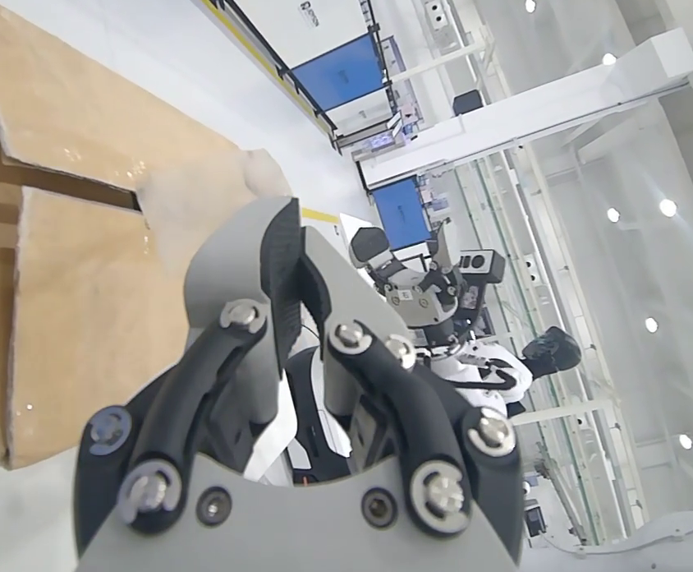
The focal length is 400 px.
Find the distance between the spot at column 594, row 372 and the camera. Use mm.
6741 mm
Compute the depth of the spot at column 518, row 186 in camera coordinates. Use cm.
679 cm
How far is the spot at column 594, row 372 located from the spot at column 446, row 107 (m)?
4.81 m
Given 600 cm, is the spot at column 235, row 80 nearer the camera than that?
yes
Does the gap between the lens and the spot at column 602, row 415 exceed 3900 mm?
yes
